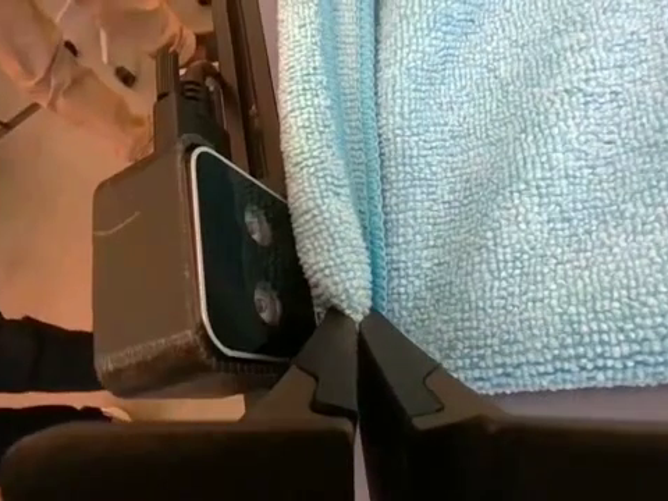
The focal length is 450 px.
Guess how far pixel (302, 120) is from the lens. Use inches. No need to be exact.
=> Looks like 4 in.
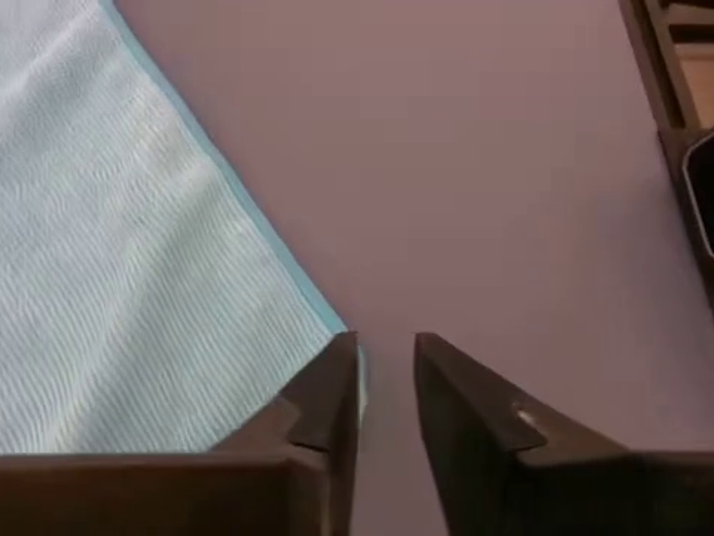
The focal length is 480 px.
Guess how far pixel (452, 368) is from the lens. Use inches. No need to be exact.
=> Looks like 3 in.
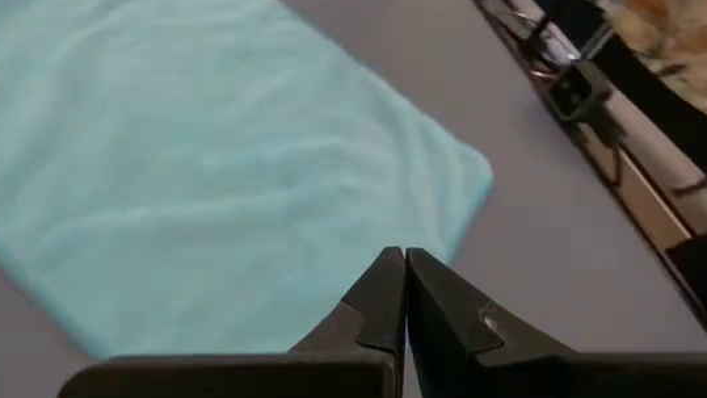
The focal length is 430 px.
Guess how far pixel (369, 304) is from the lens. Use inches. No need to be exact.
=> Looks like 3 in.
